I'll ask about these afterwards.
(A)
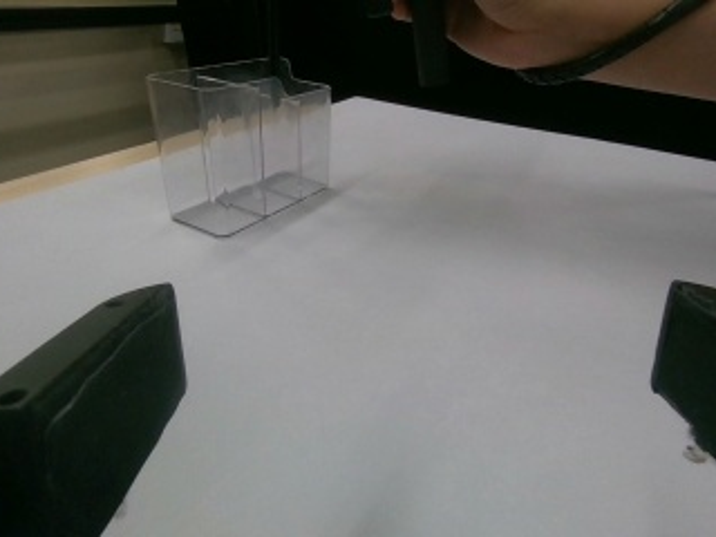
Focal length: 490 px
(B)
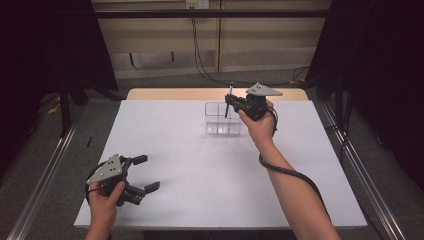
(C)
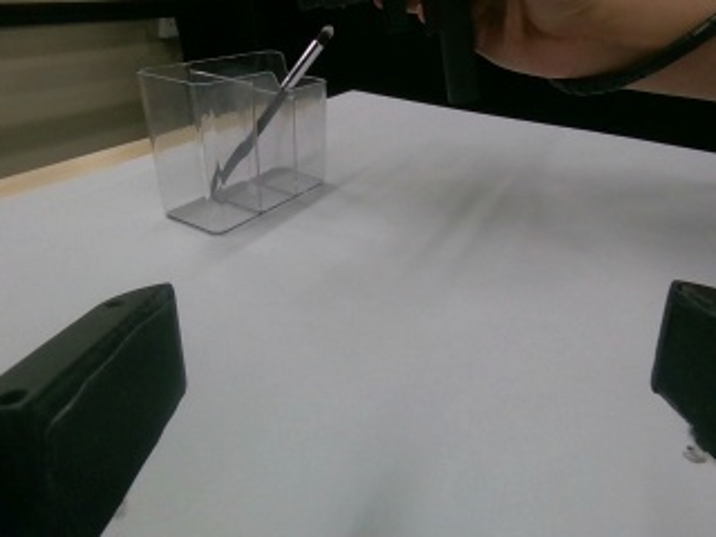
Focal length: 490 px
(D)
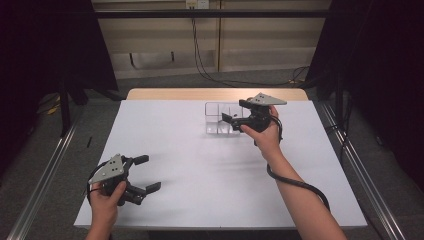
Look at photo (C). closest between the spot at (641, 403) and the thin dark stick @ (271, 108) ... The spot at (641, 403).
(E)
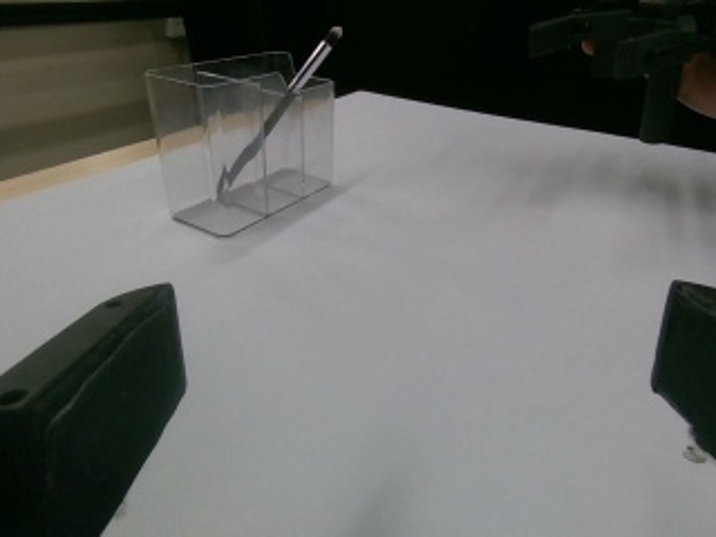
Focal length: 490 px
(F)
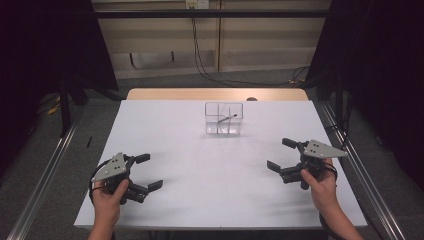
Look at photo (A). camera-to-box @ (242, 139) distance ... 32.1 centimeters.
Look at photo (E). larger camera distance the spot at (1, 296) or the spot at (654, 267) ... The spot at (654, 267).
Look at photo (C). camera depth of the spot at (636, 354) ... 25.0 centimeters.
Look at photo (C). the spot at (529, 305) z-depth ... 28.2 centimeters.
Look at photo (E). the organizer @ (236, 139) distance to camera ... 30.8 centimeters.
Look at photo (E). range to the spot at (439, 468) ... 18.7 centimeters.
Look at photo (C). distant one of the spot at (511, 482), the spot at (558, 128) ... The spot at (558, 128).
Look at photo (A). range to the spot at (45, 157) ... 146.1 centimeters.
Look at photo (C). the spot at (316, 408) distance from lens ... 21.1 centimeters.
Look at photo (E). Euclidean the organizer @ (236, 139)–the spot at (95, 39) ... 148.3 centimeters.
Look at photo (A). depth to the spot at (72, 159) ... 153.3 centimeters.
